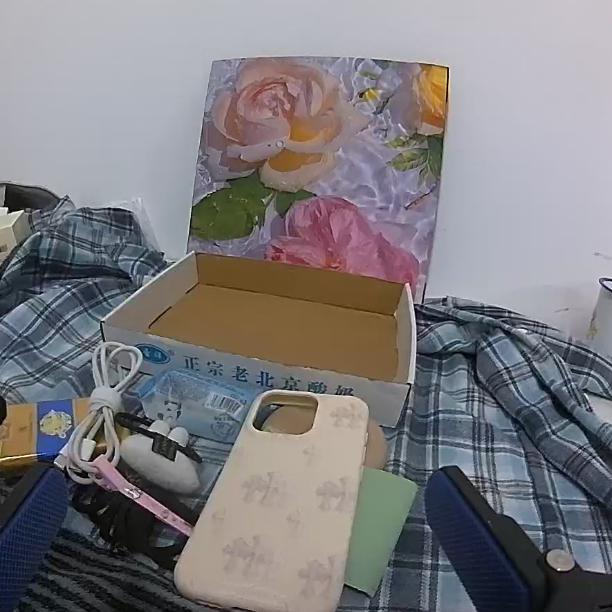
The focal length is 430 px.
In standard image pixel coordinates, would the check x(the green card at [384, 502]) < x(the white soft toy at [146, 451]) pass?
no
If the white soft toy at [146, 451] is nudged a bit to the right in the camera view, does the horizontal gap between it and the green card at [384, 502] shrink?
yes
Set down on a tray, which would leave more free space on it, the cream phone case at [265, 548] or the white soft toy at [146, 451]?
the white soft toy
